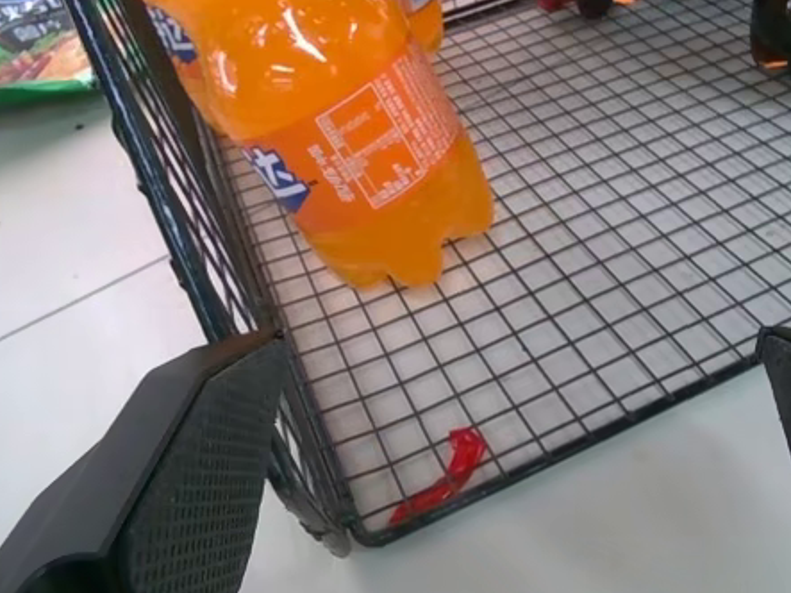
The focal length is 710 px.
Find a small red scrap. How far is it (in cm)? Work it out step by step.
Pixel: (465, 459)
Endpoints: (417, 515), (477, 432)
Span in the image = √((477 − 417)² + (515 − 432)²) = 102 px
Physical span ≈ 2.7 cm
Distance from the camera = focal length × physical span / span in the image = 710 × 2.7 / 102 = 18.8 cm
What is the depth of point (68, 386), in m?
0.230
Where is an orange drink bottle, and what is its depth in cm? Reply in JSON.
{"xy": [315, 120], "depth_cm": 19.1}
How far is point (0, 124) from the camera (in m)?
0.363
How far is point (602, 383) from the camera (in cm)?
19.7
